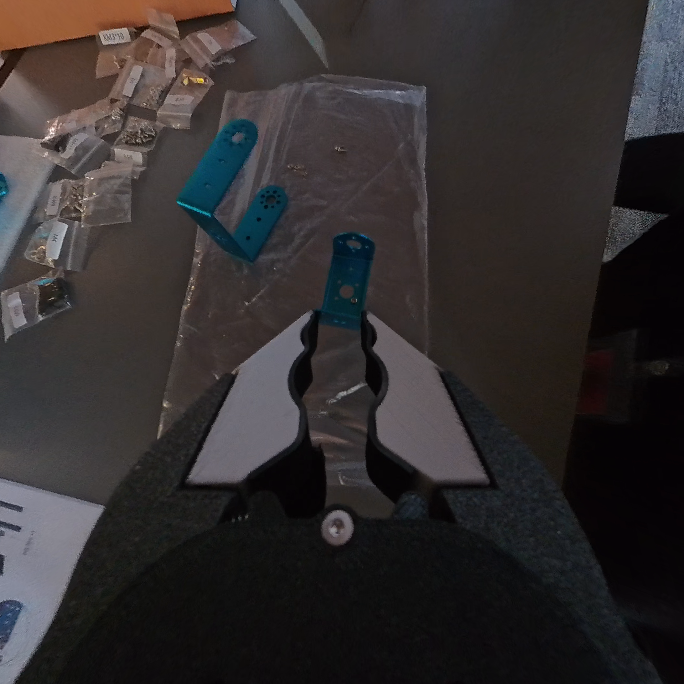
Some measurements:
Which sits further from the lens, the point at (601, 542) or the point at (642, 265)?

The farther one is the point at (642, 265).

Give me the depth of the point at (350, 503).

0.167 metres from the camera.

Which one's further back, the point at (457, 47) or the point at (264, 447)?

I think the point at (457, 47).

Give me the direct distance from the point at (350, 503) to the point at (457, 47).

They're about 0.352 metres apart.

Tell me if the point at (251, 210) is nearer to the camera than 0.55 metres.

Yes

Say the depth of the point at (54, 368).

It's roughly 0.215 metres from the lens.

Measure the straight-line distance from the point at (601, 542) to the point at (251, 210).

0.297 metres

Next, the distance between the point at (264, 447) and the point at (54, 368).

Approximately 0.244 metres.

